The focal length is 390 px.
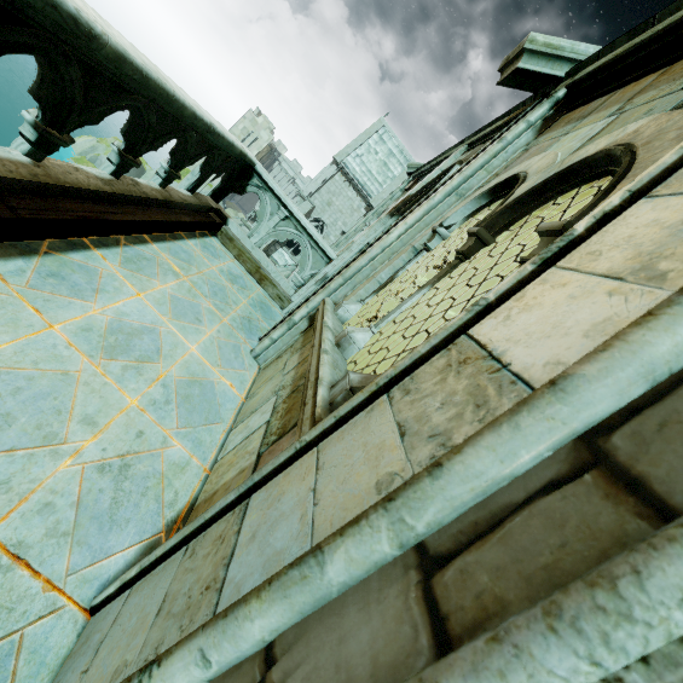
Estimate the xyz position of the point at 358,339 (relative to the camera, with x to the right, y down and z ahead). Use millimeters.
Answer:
(108, -21, 2575)

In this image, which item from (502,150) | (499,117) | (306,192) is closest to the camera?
(502,150)

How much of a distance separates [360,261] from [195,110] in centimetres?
198

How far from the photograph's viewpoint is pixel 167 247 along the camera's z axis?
422 cm

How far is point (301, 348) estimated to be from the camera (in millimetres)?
3421

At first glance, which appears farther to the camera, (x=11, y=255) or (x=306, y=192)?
(x=306, y=192)

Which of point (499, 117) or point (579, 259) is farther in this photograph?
point (499, 117)

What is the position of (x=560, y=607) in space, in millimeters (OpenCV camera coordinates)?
(239, 291, 442)

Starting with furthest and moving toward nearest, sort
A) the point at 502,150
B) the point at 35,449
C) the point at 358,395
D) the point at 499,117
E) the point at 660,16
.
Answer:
1. the point at 499,117
2. the point at 502,150
3. the point at 660,16
4. the point at 35,449
5. the point at 358,395

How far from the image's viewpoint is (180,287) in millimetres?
3834

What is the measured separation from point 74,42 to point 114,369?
1.76 meters

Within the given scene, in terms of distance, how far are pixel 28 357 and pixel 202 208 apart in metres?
4.21

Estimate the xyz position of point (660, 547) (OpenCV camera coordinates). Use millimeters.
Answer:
(333, 214, 422)

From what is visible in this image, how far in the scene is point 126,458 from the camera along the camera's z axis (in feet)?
6.48

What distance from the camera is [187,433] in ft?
8.19

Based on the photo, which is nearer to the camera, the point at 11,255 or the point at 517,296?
the point at 517,296

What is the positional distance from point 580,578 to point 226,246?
638cm

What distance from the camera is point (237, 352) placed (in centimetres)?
393

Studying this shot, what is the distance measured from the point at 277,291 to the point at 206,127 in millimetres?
3099

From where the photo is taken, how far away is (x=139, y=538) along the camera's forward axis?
5.77ft

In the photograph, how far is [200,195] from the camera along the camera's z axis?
5678mm

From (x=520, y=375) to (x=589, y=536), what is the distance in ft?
1.12

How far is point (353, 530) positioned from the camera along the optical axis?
74 cm
